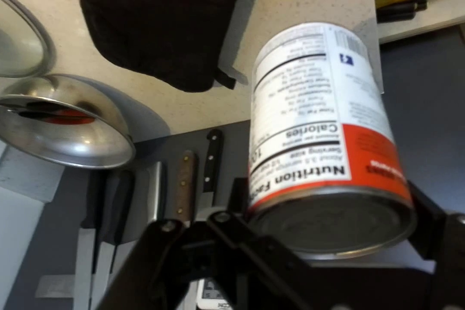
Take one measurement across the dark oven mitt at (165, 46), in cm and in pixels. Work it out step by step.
Physical size ≈ 13.7 cm
Edges: (95, 46), (221, 46)
Apparent size = 221 − 95 = 126 px
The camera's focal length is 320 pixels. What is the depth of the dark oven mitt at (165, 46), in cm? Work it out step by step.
Distance = focal length × physical size ÷ apparent size = 320 × 13.7 ÷ 126 = 34.8 cm
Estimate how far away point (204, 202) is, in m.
0.472
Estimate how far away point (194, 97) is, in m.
0.479
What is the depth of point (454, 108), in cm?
41.2
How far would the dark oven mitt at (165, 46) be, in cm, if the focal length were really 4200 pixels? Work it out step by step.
Distance = focal length × physical size ÷ apparent size = 4200 × 13.7 ÷ 126 = 456.7 cm
